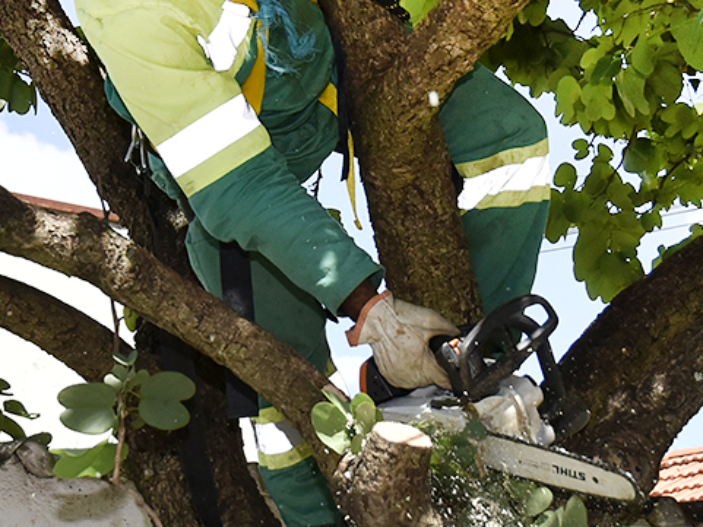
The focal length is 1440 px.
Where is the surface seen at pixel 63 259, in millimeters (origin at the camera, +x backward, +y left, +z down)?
(-3041, 610, -9)

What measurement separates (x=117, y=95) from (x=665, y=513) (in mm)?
2655

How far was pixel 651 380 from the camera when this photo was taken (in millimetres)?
3324

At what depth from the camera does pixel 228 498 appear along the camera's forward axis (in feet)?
11.5

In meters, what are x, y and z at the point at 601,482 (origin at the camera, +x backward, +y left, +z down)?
(-2.89, -0.50, 0.44)

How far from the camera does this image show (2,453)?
13.5ft

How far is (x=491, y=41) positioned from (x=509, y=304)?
536mm

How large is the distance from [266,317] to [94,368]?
457 mm

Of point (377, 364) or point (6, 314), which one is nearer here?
point (377, 364)

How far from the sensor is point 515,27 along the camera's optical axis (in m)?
5.31

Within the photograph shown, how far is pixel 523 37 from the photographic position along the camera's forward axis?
5.33 meters

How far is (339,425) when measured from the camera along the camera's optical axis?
268 centimetres

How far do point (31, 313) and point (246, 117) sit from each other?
97cm

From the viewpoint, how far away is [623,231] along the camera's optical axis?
549cm

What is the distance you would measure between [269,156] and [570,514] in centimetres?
97

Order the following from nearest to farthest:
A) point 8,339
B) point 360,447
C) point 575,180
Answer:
point 360,447 → point 575,180 → point 8,339

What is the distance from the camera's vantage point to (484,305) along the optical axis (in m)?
3.50

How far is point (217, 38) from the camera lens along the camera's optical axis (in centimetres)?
320

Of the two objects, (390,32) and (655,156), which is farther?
(655,156)

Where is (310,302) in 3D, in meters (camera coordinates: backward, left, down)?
(-3.69, 0.11, 0.10)

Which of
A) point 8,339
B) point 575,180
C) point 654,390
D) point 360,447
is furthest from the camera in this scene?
point 8,339

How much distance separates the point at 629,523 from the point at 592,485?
0.98ft

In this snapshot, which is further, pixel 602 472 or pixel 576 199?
pixel 576 199
